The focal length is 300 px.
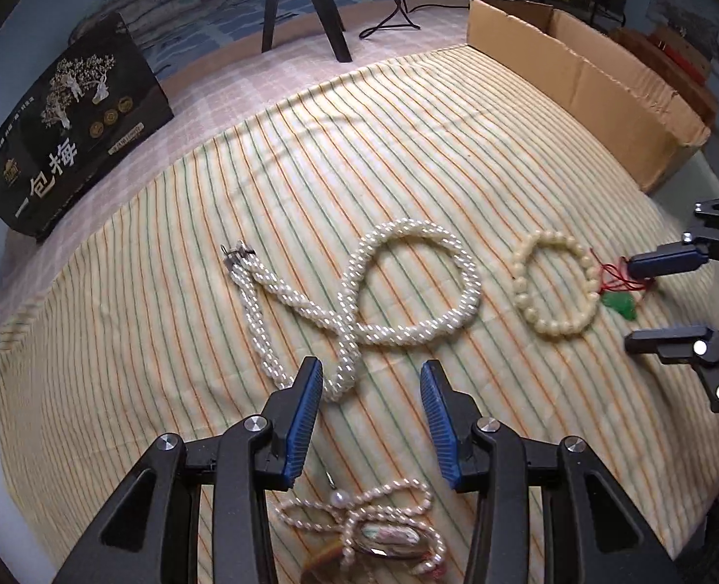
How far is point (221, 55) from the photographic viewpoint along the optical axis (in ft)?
0.948

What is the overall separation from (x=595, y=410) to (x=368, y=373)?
11.7 cm

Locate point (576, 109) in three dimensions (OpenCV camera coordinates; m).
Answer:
(0.185, -0.157, 0.173)

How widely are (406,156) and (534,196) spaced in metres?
0.082

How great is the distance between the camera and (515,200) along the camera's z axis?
153 mm

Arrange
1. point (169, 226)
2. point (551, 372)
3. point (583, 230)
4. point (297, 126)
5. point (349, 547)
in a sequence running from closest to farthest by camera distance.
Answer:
point (349, 547) → point (551, 372) → point (583, 230) → point (169, 226) → point (297, 126)

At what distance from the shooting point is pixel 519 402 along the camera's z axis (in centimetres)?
11.5

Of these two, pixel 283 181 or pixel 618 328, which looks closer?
pixel 618 328

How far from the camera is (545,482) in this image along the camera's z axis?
2.40 inches

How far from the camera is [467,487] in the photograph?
6.4cm

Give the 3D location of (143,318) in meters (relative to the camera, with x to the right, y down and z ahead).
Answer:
(-0.128, 0.016, 0.145)

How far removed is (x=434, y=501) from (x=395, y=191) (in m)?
0.157

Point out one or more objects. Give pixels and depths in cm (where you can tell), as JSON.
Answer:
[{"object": "long twisted white pearl necklace", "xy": [415, 280]}, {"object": "black printed gift box", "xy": [72, 142]}, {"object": "shell pendant", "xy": [375, 535], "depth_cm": 9.4}]

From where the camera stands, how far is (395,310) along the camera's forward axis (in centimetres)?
13.6

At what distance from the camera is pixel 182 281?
0.152m

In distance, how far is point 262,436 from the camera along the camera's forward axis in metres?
0.073

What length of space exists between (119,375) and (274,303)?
0.365 ft

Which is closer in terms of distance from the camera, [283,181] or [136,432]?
[136,432]
